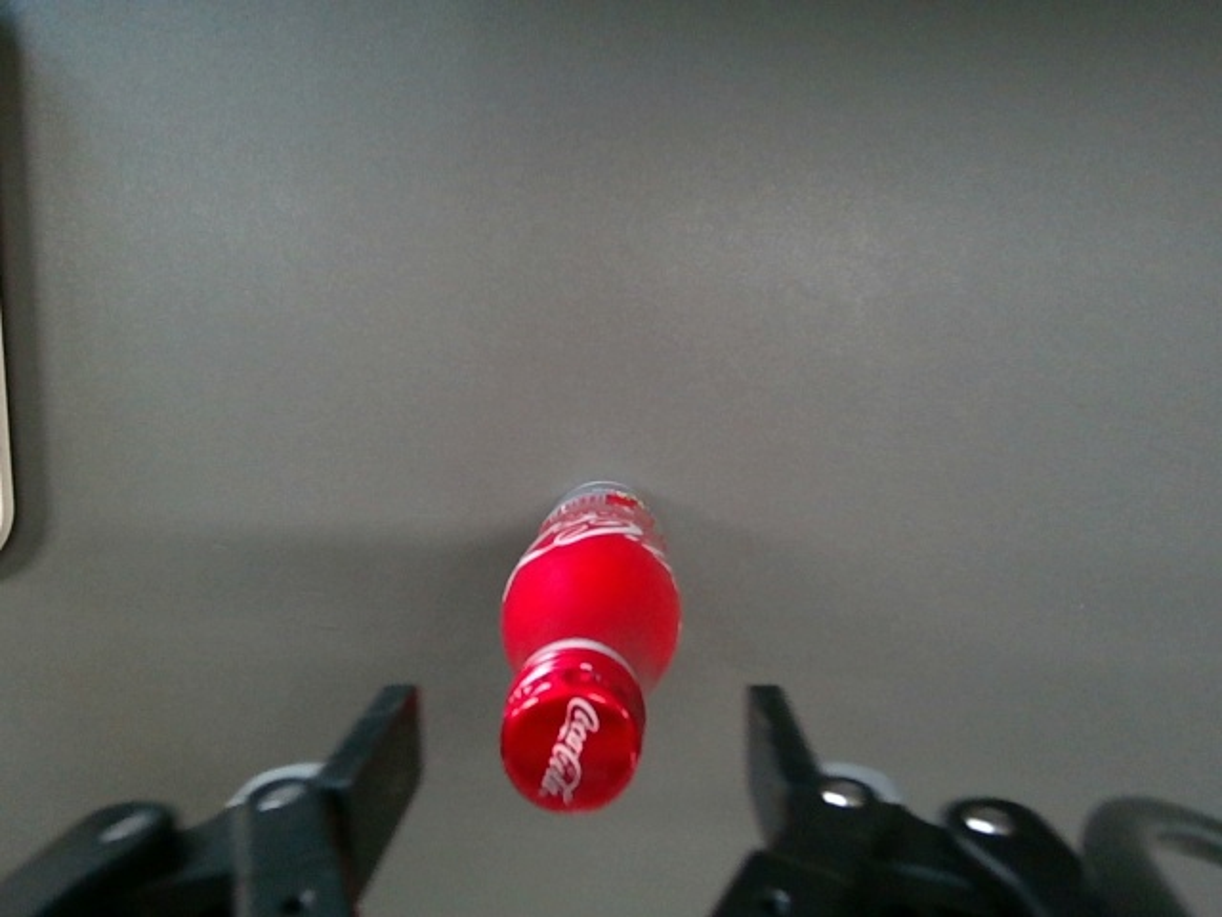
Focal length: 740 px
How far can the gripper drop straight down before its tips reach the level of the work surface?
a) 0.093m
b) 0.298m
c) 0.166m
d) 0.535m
c) 0.166m
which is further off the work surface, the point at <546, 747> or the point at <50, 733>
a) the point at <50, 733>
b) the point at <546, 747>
b) the point at <546, 747>
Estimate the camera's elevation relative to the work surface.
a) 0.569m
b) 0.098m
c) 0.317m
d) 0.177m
c) 0.317m
